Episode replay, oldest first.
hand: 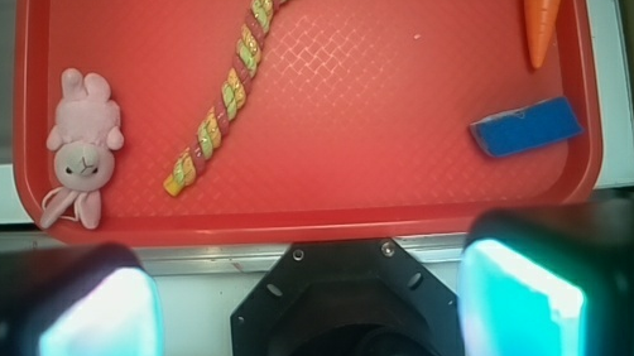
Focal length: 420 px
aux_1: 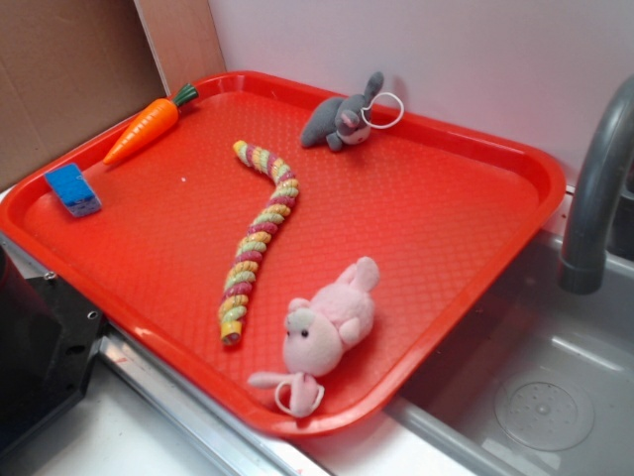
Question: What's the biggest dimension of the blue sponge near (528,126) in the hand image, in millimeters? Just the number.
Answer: 71

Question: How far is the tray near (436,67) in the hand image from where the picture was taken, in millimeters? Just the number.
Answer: 297

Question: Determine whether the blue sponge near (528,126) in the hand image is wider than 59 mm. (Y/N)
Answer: N

